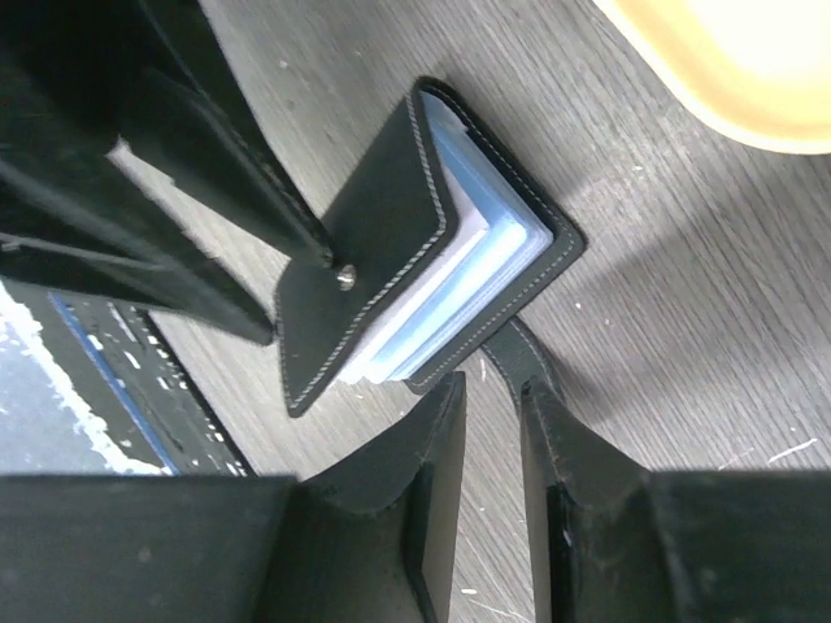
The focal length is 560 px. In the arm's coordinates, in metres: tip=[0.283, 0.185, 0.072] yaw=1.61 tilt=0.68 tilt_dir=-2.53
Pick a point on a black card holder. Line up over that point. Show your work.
Black card holder: at (391, 217)
Spot straight below the gripper: (561, 318)
Error right in the picture ≈ -0.037 m
Error up in the picture ≈ 0.040 m
Picture right, in the arm's axes = (cos(yaw), sin(yaw)) = (cos(1.61), sin(1.61)) = (-0.039, 0.999)
Picture up, in the arm's axes = (-sin(yaw), cos(yaw)) = (-0.999, -0.039)
Move = error right × picture right + error up × picture up = -0.037 × (-0.039, 0.999) + 0.040 × (-0.999, -0.039) = (-0.039, -0.039) m
Target = tip + move = (0.283, 0.185) + (-0.039, -0.039) = (0.244, 0.146) m
Distance to move = √((-0.039)² + (-0.039)²) = 0.055 m
Lined up before the move (within 0.02 m)? 0.055 ≥ 0.02, so no
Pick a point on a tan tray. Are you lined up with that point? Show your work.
Tan tray: at (812, 77)
Spot straight below the gripper: (561, 318)
Error right in the picture ≈ 0.069 m
Error up in the picture ≈ 0.078 m
Picture right, in the arm's axes = (cos(yaw), sin(yaw)) = (cos(1.61), sin(1.61)) = (-0.039, 0.999)
Picture up, in the arm's axes = (-sin(yaw), cos(yaw)) = (-0.999, -0.039)
Move = error right × picture right + error up × picture up = 0.069 × (-0.039, 0.999) + 0.078 × (-0.999, -0.039) = (-0.081, 0.066) m
Target = tip + move = (0.283, 0.185) + (-0.081, 0.066) = (0.202, 0.251) m
Distance to move = √((-0.081)² + 0.066²) = 0.104 m
Lined up (within 0.02 m)? 0.104 ≥ 0.02, so no
